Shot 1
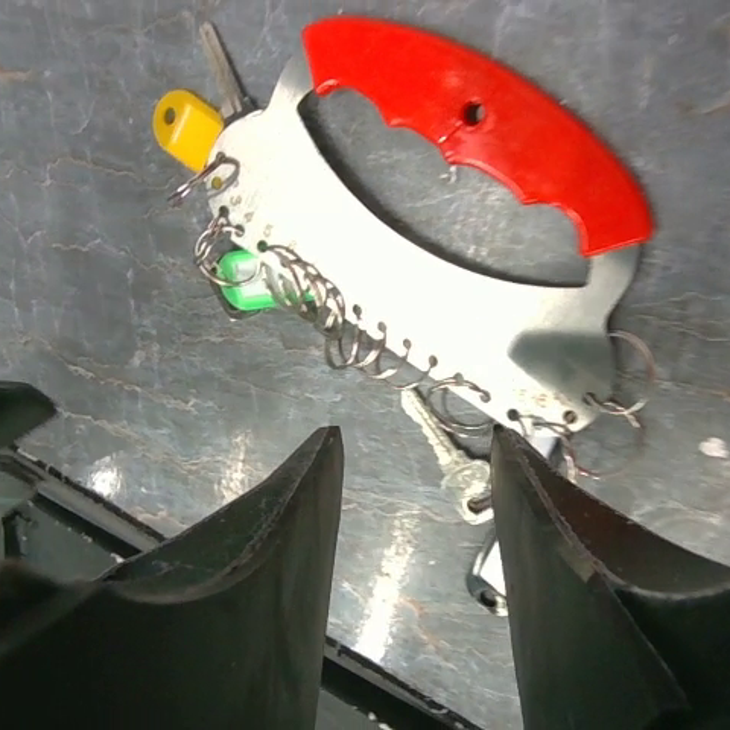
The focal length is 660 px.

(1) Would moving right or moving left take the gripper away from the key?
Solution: left
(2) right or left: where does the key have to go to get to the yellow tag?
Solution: left
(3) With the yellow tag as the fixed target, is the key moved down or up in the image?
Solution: up
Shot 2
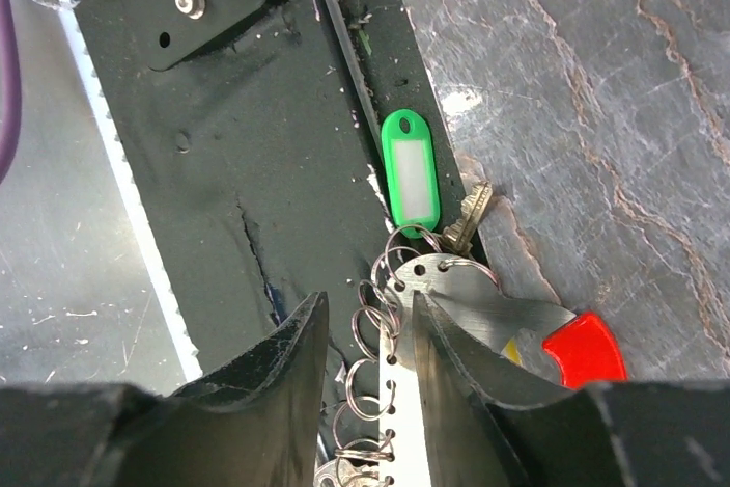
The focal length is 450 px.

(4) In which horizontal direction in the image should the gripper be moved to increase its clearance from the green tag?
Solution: left
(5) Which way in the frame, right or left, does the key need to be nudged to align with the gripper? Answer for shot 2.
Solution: left
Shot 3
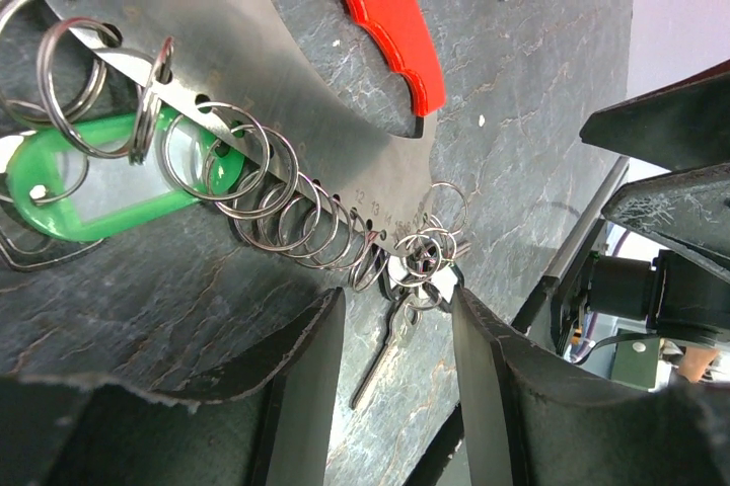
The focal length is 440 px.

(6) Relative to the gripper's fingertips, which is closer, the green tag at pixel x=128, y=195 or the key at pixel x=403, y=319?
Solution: the key
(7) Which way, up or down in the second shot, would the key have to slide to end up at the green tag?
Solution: up
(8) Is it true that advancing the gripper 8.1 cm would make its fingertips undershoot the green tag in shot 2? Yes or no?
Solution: no
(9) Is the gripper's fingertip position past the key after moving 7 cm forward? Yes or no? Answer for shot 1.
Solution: yes
